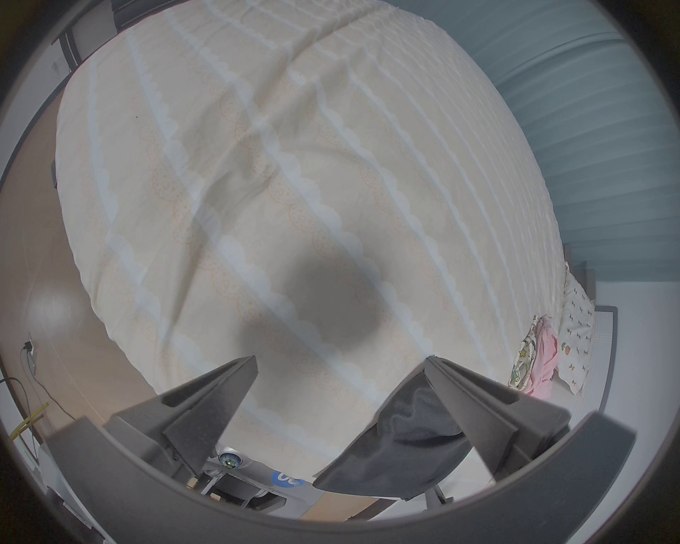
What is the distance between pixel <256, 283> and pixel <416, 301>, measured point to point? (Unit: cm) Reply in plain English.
The direct distance between pixel <256, 283> and pixel <416, 301> works out to 15.5cm.
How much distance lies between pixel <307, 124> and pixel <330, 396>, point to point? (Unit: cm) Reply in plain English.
As the crow flies, pixel <307, 124> to pixel <330, 396> is 24.9cm.
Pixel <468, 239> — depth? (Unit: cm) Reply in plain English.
Measured from the camera, pixel <468, 239> is 22.3cm away.
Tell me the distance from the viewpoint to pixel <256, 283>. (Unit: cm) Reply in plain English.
The scene depth at pixel <256, 283> is 12.7cm.
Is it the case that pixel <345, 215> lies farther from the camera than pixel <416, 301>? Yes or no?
No.
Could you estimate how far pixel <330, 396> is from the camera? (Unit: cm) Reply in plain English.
Pixel <330, 396> sits 14.6cm from the camera.
